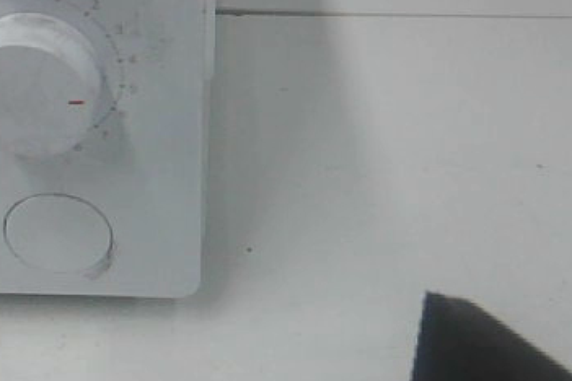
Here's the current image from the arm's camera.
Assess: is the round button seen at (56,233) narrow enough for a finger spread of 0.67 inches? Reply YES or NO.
NO
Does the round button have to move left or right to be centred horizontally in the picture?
right
